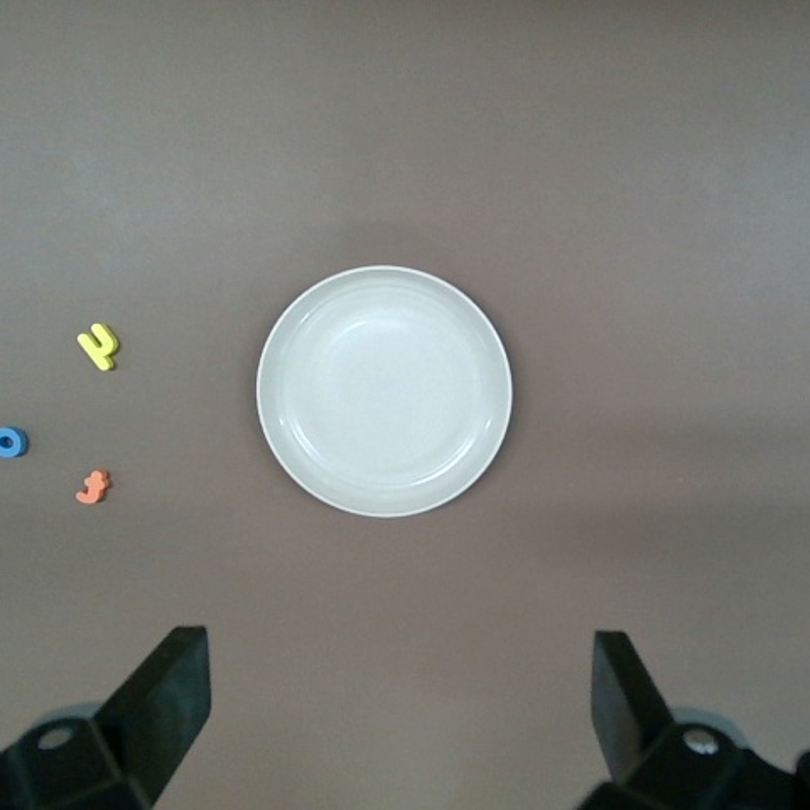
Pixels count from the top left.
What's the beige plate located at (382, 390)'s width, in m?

0.200 metres.

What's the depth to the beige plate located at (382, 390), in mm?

528 millimetres.

